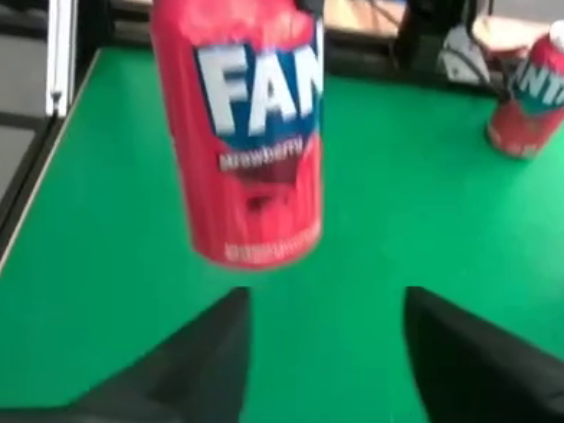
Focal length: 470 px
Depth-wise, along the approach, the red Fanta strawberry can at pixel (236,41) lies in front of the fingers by 6.6cm.
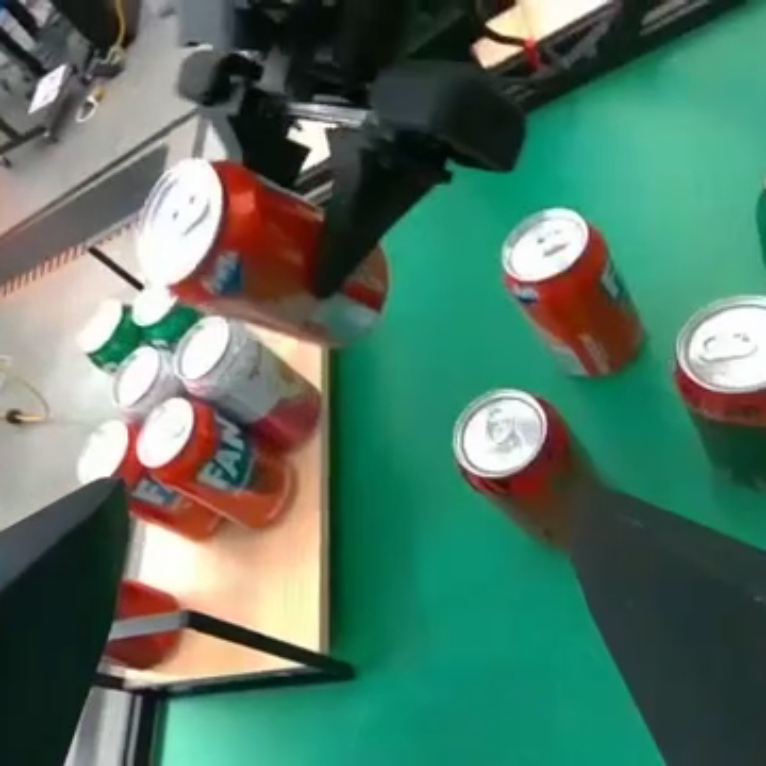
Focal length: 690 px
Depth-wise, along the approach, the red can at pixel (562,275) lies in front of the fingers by 31.7cm.
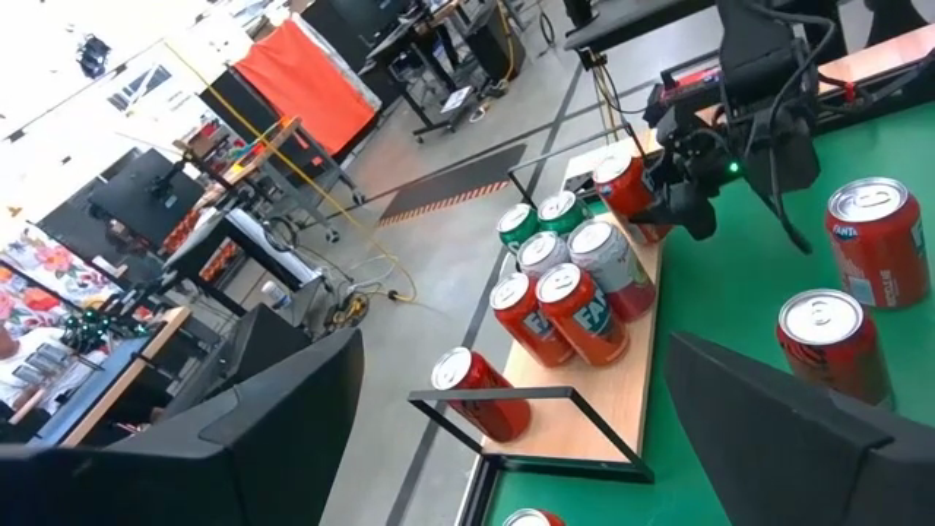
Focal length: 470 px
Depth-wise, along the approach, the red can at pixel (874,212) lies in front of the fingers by 29.5cm.
